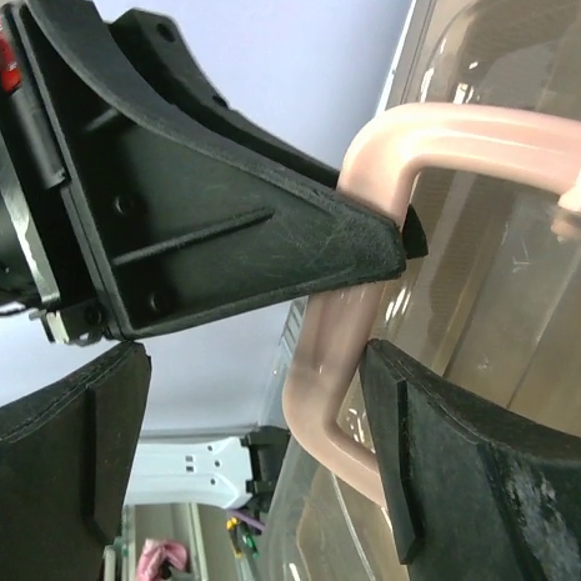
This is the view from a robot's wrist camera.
To be level with the pink handle, the gripper must still advance 0.7 cm.
Relative to the gripper, the pink handle is on the right.
